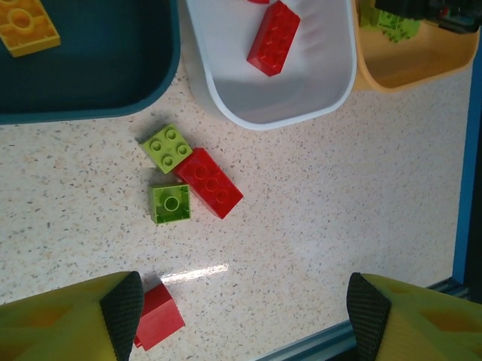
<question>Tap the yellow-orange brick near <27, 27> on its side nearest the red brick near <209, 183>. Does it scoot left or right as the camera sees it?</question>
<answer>Left.</answer>
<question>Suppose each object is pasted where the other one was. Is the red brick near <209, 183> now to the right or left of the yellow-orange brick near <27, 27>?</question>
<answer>Left.</answer>
